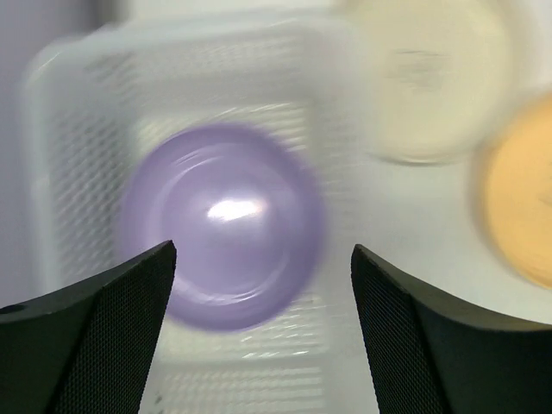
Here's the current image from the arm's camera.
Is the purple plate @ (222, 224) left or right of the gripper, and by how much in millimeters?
left 49
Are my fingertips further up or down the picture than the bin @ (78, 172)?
down
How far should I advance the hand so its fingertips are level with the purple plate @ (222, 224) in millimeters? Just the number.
128
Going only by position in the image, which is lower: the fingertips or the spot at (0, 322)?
the spot at (0, 322)
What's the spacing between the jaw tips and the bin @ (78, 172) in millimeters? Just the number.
221
